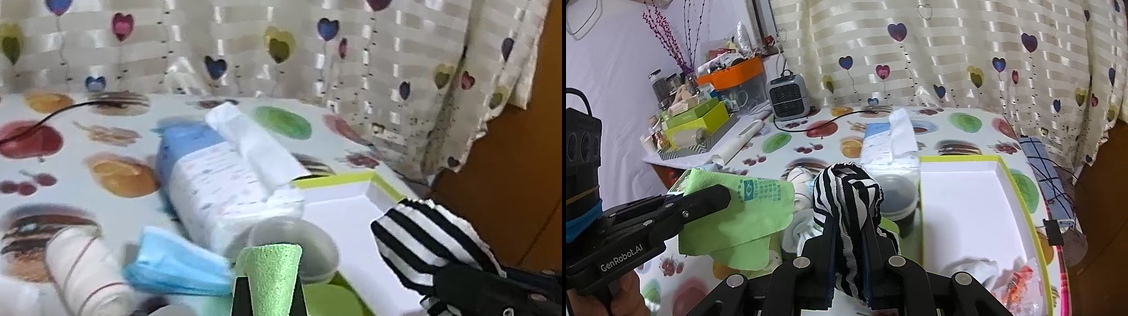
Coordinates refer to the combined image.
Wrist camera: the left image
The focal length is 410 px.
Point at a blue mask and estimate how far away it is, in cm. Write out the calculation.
Position in the image: (179, 269)
Endpoints: (170, 294), (195, 245)
Span in the image = √((195 - 170)² + (294 - 245)²) = 55 px
Physical span ≈ 4.1 cm
Distance from the camera = focal length · physical span / span in the image = 410 · 4.1 / 55 = 30.6 cm
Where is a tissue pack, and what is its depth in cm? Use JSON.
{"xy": [218, 183], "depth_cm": 33.5}
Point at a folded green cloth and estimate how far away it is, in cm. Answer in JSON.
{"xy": [268, 282], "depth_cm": 10.1}
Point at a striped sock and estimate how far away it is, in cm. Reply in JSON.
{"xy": [430, 243], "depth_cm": 16.6}
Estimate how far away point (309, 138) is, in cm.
59.0
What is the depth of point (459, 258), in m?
0.16
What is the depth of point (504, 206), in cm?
100.7
